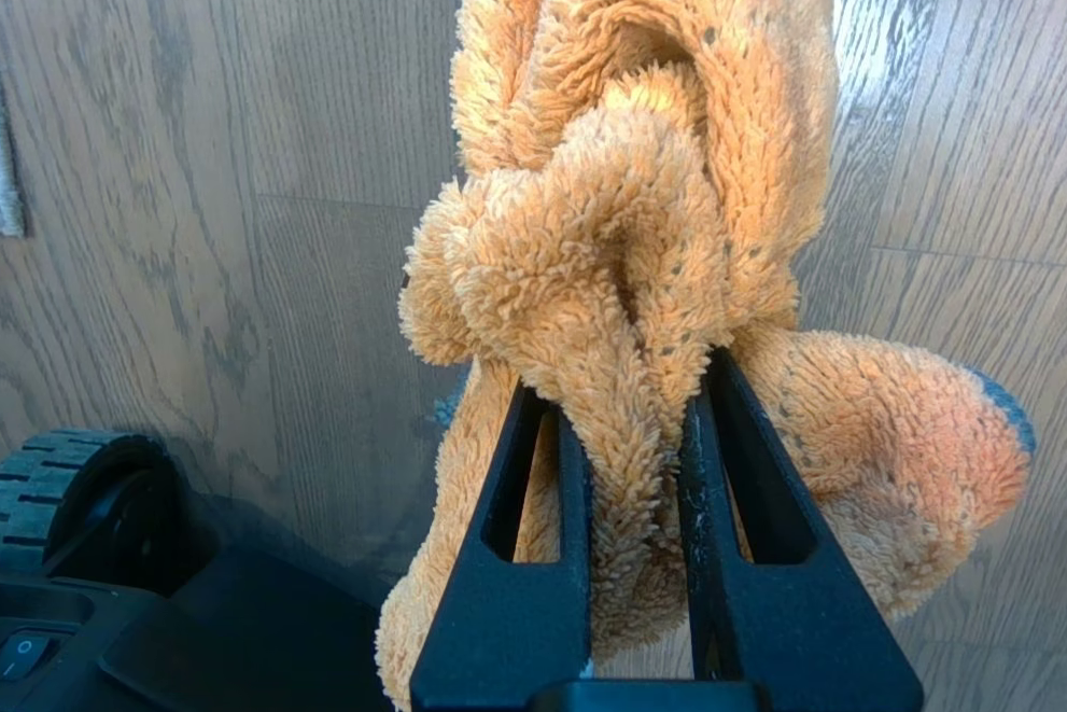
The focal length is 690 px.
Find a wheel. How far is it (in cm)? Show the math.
Position in the image: (53, 480)
Edge pixels: (21, 449), (79, 530)
Size in the image = sqrt((79 - 21)^2 + (530 - 449)^2) = 100 px
Actual size: about 6.1 cm
Depth = focal length * actual size / size in the image = 690 * 6.1 / 100 = 42.1 cm
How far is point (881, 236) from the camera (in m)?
0.42
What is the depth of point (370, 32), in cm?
39.2
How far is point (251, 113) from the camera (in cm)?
41.3
